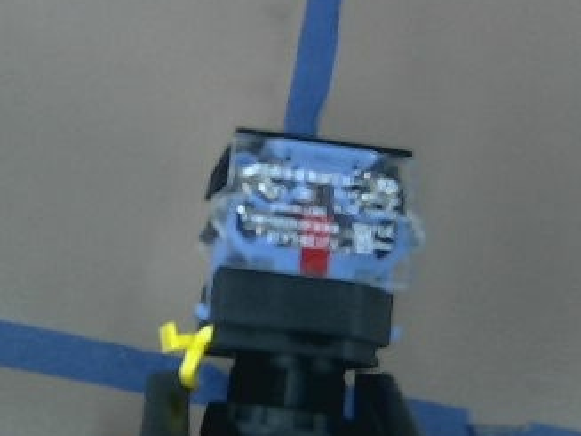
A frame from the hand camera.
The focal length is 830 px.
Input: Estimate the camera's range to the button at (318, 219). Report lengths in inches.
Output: Around 5.5 in.
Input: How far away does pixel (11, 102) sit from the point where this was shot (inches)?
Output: Around 7.6 in.
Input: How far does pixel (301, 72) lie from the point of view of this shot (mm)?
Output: Around 213 mm.
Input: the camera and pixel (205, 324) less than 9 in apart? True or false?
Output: True.
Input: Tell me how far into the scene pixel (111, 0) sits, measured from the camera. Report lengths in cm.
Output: Around 20.4 cm.
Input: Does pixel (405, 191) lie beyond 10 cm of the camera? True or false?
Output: True.
